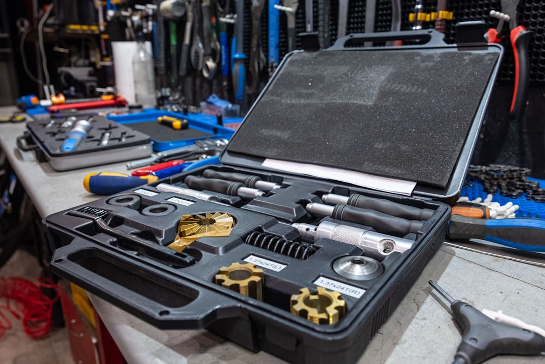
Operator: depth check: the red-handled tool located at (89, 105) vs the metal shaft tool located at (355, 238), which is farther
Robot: The red-handled tool
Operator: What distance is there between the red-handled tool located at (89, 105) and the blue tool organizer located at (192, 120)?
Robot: 39.3 cm
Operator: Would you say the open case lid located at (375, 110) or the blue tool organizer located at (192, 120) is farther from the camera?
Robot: The blue tool organizer
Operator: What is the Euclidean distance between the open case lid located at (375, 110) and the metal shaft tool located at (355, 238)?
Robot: 24.1 cm
